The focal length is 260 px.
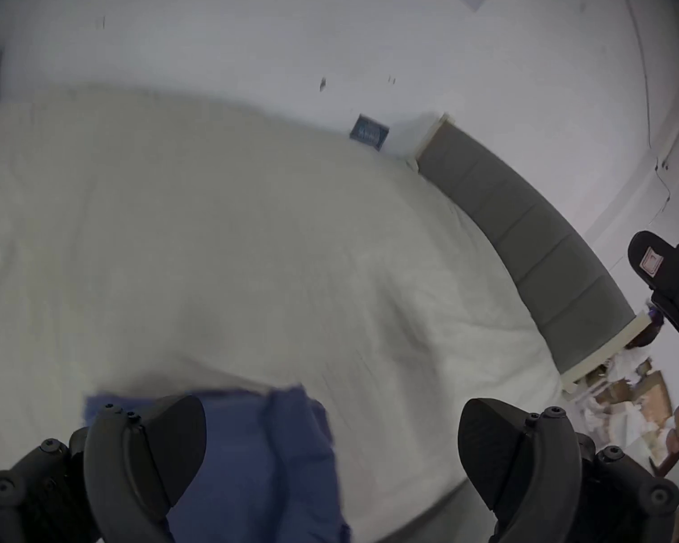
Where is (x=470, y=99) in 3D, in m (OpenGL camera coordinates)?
(0.699, 0.921, -1.051)

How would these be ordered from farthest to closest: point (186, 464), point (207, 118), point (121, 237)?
point (207, 118)
point (121, 237)
point (186, 464)

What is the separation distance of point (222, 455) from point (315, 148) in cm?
80.0

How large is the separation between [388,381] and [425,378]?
0.072m

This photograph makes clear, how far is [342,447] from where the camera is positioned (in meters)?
0.241

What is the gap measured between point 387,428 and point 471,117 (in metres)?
1.521

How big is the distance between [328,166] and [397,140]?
0.699 meters

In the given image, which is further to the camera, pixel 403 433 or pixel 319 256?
pixel 319 256

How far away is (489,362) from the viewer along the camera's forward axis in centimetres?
44.6

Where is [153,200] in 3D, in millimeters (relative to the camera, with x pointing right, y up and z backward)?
(-287, 112, -320)

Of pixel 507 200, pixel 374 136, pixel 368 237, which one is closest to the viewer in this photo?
pixel 368 237

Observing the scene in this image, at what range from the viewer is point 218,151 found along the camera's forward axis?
489 millimetres

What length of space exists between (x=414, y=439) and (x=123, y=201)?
539 millimetres

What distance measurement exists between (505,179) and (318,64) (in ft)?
2.777

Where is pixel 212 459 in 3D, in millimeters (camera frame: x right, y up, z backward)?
(-114, -169, -171)

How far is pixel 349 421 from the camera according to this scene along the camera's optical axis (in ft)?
0.872

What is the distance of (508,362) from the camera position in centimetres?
47.1

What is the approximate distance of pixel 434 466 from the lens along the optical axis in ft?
0.865

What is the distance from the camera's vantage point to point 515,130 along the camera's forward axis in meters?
1.249

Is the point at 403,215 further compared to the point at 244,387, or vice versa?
the point at 403,215

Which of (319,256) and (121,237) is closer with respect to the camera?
(121,237)

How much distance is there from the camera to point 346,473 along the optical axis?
221 mm

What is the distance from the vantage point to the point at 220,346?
251 millimetres
